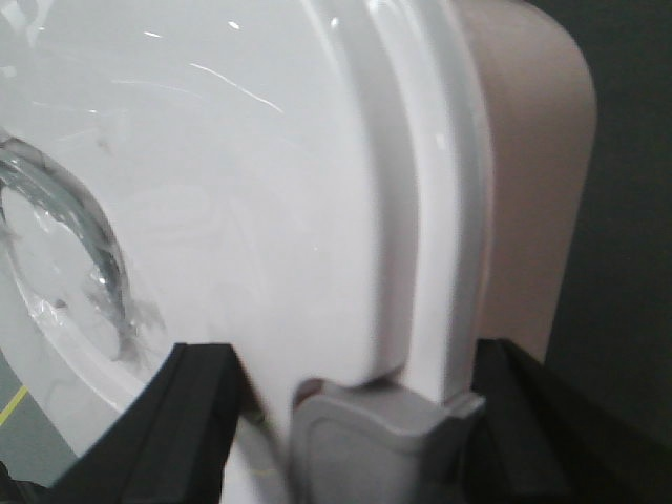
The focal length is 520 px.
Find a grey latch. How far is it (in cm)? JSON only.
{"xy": [374, 443], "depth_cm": 8.5}
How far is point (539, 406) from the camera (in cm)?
8.5
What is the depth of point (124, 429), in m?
0.080
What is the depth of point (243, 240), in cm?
10.3
